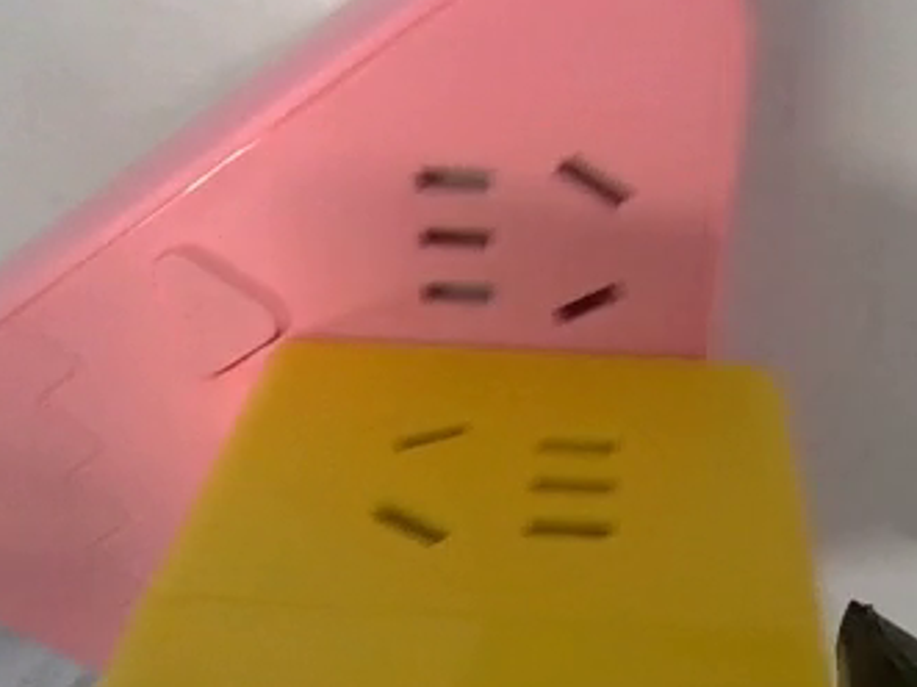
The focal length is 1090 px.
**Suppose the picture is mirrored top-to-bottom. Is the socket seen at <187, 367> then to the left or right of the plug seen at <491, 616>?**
left

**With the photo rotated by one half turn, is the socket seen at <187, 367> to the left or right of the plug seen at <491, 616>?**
right

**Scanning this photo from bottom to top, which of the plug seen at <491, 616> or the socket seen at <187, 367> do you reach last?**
the socket

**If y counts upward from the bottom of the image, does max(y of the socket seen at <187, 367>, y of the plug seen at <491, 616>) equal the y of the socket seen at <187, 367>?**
yes

